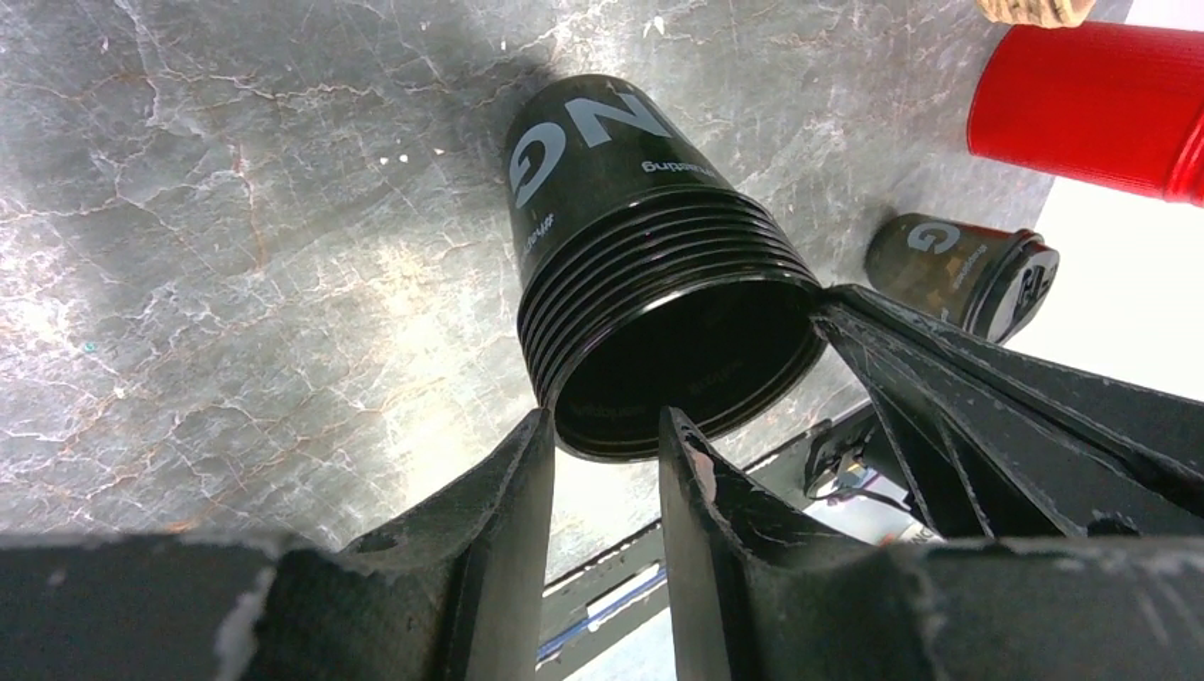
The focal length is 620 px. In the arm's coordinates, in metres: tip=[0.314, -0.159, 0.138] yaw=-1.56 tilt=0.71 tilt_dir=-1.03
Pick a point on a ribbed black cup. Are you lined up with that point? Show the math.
Ribbed black cup: pixel (670, 287)
Where the gripper would land if lowered straight down: (543, 368)
Error right in the picture ~ 0.022 m
Error up in the picture ~ 0.028 m
Picture right, in the arm's axes = (cos(yaw), sin(yaw)) = (cos(-1.56), sin(-1.56)) = (0.011, -1.000)
Picture up, in the arm's axes = (-sin(yaw), cos(yaw)) = (1.000, 0.011)
Move = error right * picture right + error up * picture up = 0.022 * (0.011, -1.000) + 0.028 * (1.000, 0.011) = (0.028, -0.022) m
New position = tip + move = (0.314, -0.159) + (0.028, -0.022) = (0.342, -0.181) m
Length of the move = sqrt(0.028**2 + (-0.022)**2) = 0.036 m
Lined up (within 0.02 m)? 0.036 >= 0.02, so no
